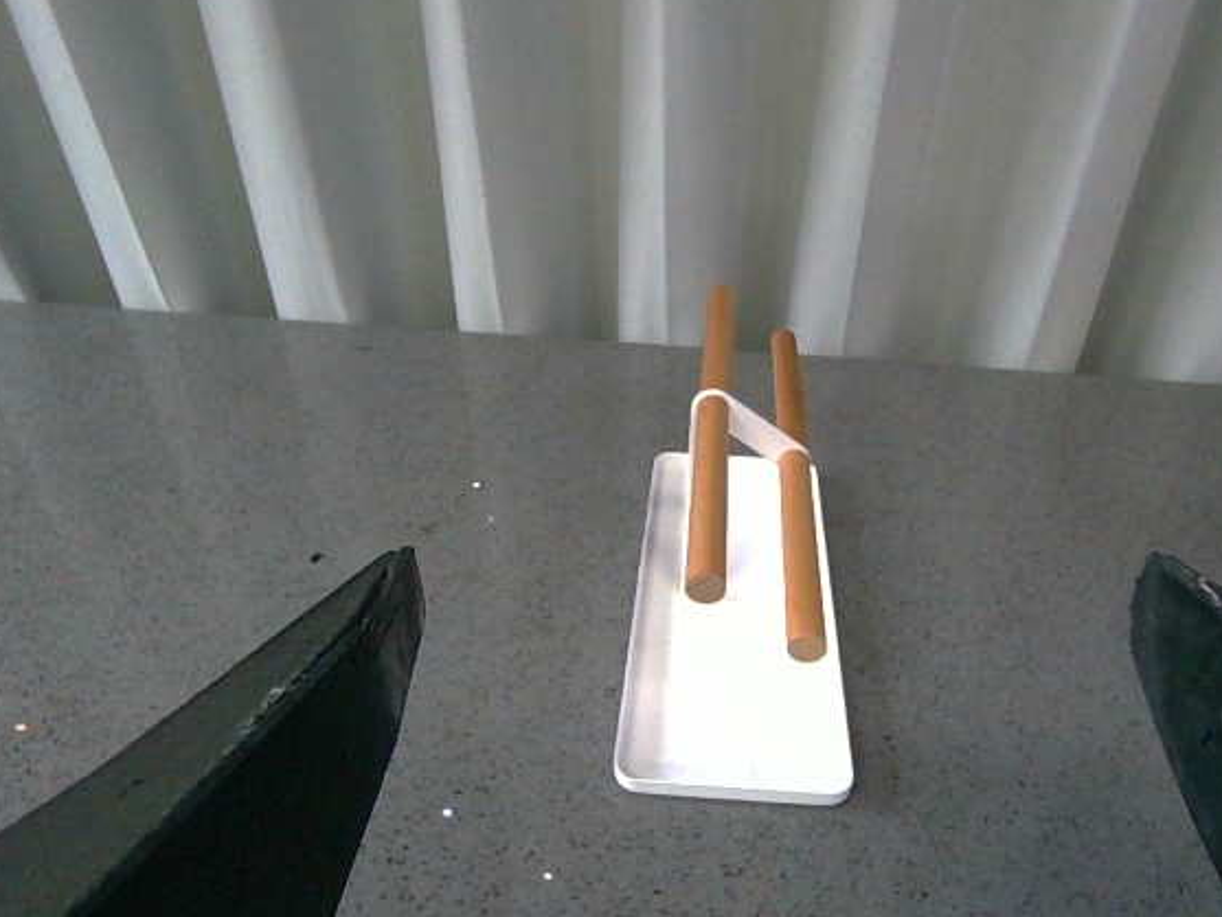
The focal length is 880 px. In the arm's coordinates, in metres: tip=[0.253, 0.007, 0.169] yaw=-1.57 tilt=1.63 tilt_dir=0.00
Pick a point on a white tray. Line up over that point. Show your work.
White tray: at (725, 718)
Going straight down, the gripper lands: below the image
Error right in the image ≈ 0.017 m
Error up in the image ≈ 0.225 m
Image right, in the arm's axes = (cos(yaw), sin(yaw)) = (cos(-1.57), sin(-1.57)) = (0.001, -1.000)
Image up, in the arm's axes = (-sin(yaw), cos(yaw)) = (1.000, 0.001)
Move = error right × image right + error up × image up = 0.017 × (0.001, -1.000) + 0.225 × (1.000, 0.001) = (0.225, -0.017) m
Goal = tip + move = (0.253, 0.007) + (0.225, -0.017) = (0.478, -0.010) m
Length of the move = √(0.225² + (-0.017)²) = 0.226 m
Lined up already (within 0.02 m)? 0.226 ≥ 0.02, so no
